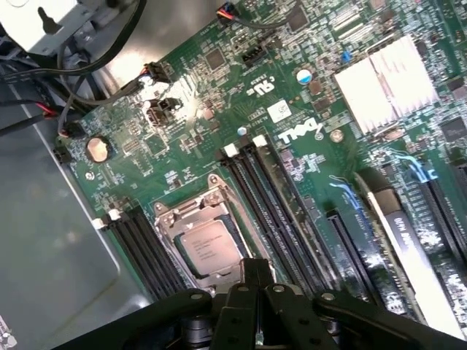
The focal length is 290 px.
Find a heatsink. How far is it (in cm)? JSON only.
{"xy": [387, 87], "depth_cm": 16.9}
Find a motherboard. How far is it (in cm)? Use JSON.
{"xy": [300, 145], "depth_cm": 20.0}
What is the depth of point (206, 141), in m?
0.217
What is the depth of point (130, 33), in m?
0.177
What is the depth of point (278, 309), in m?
0.090
